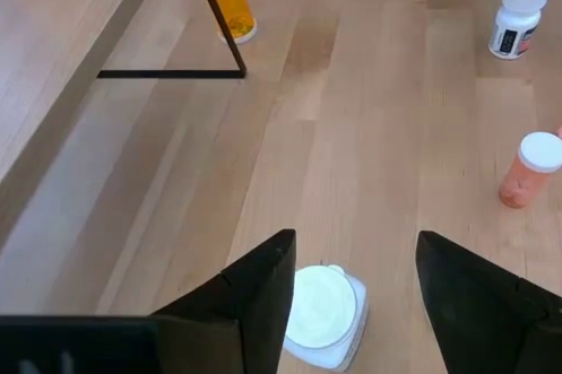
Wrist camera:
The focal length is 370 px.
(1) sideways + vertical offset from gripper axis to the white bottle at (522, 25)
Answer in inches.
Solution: Right 6.7 in and up 3.2 in.
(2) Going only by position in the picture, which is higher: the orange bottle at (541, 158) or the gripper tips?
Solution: The orange bottle at (541, 158).
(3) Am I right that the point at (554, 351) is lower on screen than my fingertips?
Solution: Yes.
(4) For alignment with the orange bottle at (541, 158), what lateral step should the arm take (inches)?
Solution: Right 4.9 in.
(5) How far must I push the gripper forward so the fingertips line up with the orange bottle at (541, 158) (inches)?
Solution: Approximately 4.8 in.
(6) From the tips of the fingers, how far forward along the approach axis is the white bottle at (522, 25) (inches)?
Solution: Approximately 10.5 in.
